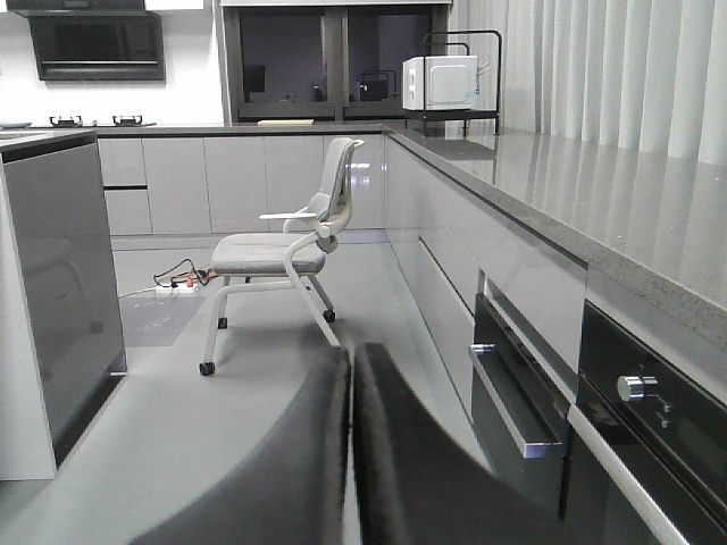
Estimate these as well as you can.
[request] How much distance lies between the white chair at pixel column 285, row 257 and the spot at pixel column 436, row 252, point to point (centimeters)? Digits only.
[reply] 56
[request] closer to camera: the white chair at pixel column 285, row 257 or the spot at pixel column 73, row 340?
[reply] spot at pixel column 73, row 340
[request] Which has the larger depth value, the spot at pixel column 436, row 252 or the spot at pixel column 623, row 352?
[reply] spot at pixel column 436, row 252
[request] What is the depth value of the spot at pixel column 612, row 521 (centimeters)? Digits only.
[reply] 79
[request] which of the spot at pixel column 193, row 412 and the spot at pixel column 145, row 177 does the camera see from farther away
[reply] spot at pixel column 145, row 177
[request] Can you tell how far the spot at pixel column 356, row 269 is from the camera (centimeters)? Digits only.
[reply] 341
